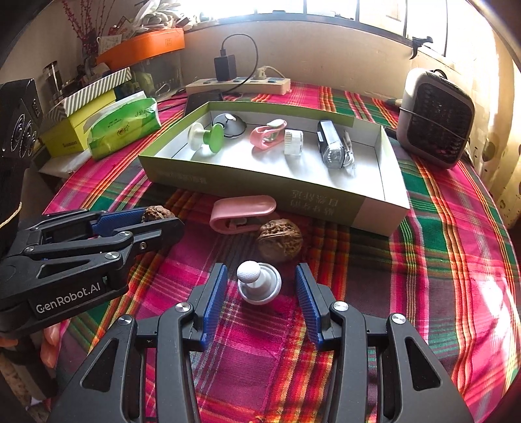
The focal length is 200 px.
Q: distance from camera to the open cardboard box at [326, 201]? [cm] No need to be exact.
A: 14 centimetres
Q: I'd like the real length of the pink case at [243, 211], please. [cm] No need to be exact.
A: 4 centimetres
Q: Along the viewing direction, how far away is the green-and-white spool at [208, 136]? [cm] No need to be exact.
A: 20 centimetres
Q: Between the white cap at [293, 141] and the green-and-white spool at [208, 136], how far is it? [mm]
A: 89 millimetres
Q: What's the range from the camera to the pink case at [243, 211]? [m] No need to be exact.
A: 0.13 metres
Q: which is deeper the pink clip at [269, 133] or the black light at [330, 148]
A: The pink clip
